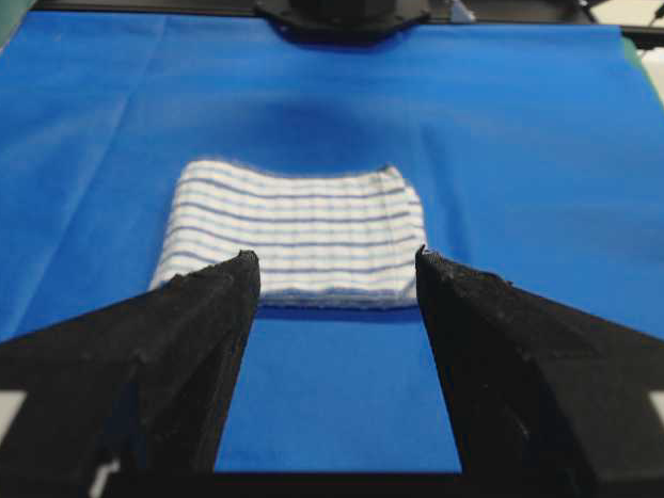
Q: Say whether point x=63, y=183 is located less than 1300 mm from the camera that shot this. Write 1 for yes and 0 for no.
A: 1
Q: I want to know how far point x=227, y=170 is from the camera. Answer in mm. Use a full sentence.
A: Measured from the camera, point x=227, y=170 is 522 mm away.
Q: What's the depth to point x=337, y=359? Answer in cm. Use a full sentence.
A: Point x=337, y=359 sits 41.2 cm from the camera.
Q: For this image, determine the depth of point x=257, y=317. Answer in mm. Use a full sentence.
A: The range from the camera to point x=257, y=317 is 436 mm.
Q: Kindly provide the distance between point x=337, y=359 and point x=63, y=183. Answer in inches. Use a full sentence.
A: The segment joining point x=337, y=359 and point x=63, y=183 has a length of 11.0 in.
